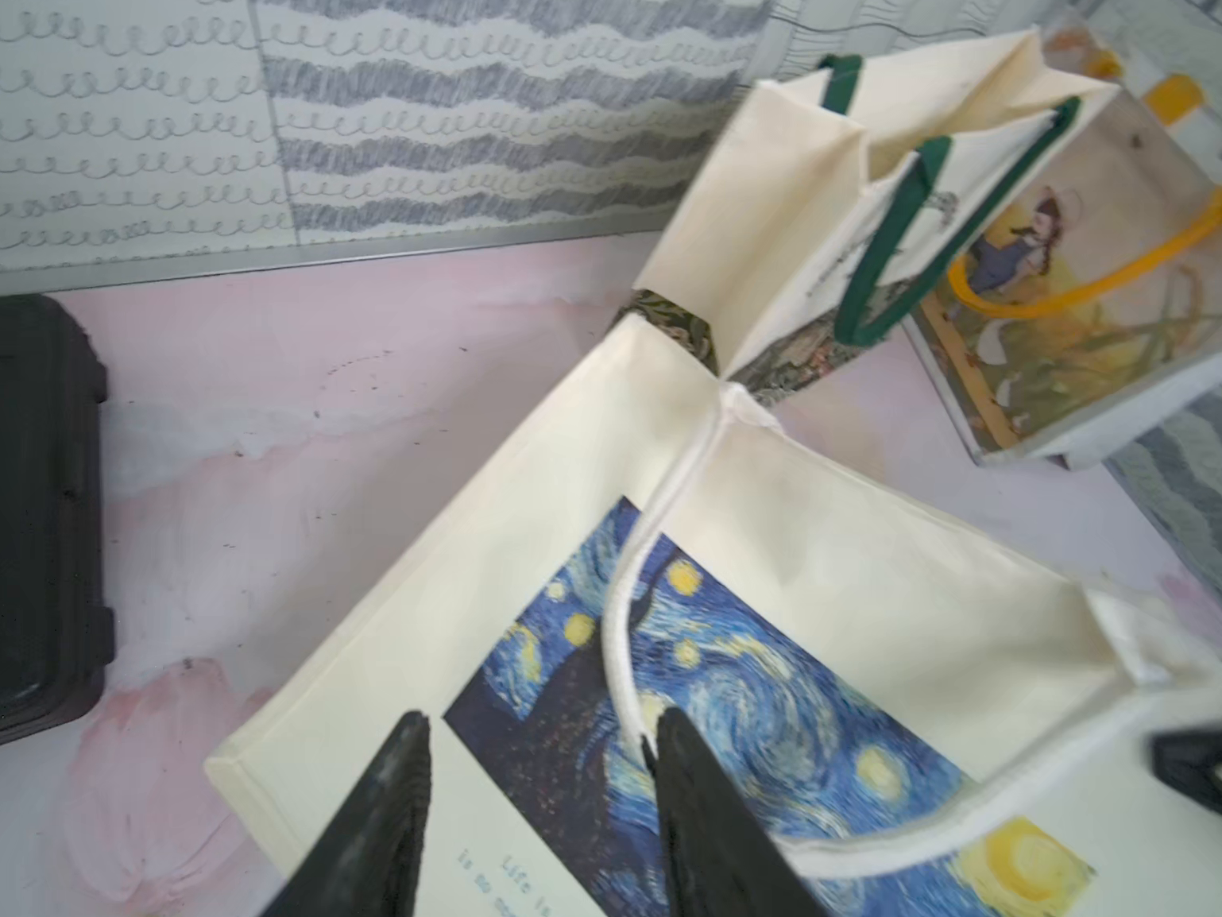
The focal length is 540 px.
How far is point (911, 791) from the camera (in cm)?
22.9
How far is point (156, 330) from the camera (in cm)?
39.9
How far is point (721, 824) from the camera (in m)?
0.07
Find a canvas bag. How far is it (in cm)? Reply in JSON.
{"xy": [864, 164], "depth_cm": 25.5}
